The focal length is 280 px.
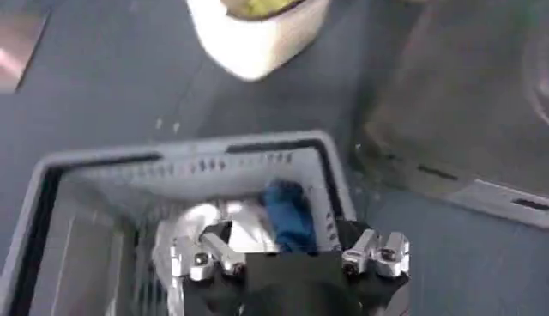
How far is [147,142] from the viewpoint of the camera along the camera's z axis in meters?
0.574

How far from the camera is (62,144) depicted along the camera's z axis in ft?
1.908

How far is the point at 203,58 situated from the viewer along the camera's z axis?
69.6 centimetres

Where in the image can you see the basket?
(193, 163)

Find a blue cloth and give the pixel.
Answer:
(287, 210)
